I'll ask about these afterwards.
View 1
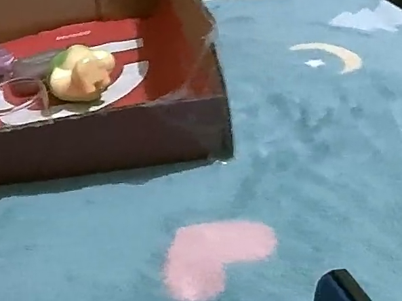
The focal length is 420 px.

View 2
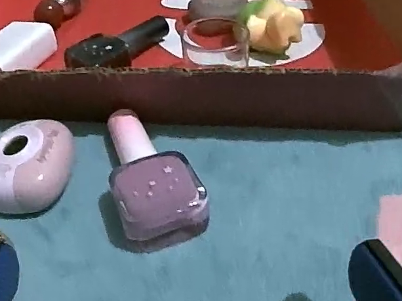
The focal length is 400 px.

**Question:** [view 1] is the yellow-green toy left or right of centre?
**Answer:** left

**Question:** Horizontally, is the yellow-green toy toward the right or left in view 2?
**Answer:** right

